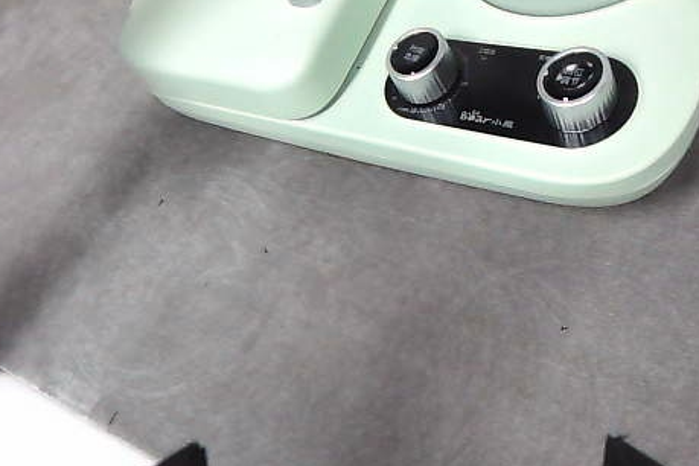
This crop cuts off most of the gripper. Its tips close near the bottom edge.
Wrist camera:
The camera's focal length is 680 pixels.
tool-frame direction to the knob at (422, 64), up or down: Up.
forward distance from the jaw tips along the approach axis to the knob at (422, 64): 0.263 metres.
